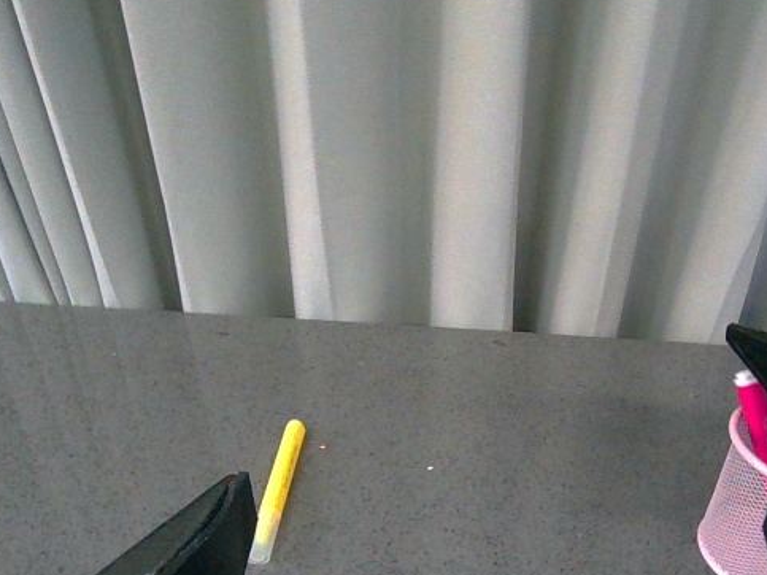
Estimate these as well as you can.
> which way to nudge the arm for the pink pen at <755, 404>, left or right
right
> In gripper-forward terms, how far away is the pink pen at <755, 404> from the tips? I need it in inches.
8.3
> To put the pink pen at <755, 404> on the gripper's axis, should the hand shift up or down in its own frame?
down
